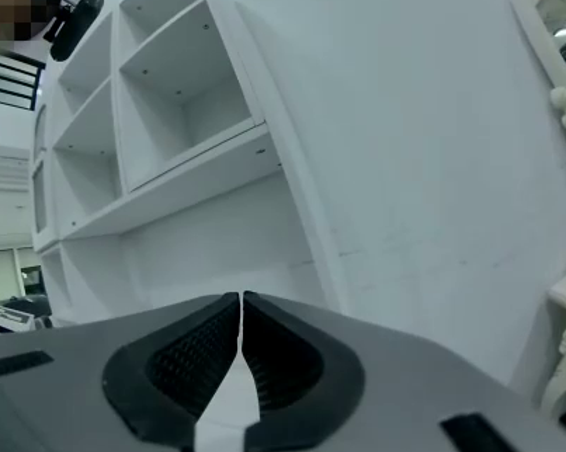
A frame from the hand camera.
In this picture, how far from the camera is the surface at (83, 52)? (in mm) 366 mm.
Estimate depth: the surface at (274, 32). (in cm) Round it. 45 cm.
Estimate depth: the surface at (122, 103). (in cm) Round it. 31 cm.
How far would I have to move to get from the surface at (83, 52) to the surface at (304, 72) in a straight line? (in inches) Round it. 30 in.
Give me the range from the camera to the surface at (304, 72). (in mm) 451 mm.
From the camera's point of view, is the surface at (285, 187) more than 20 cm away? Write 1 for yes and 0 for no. 1
